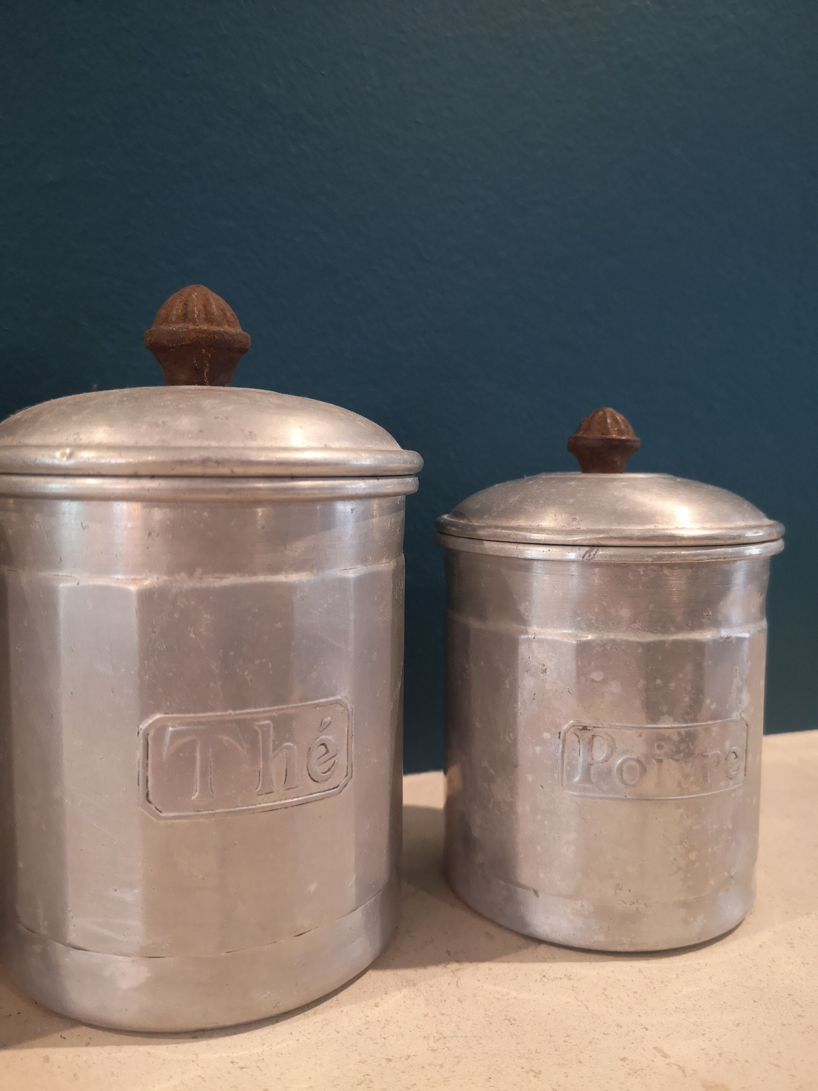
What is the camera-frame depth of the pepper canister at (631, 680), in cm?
22.7
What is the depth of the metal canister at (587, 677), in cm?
22.7
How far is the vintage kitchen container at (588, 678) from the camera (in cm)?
22.7
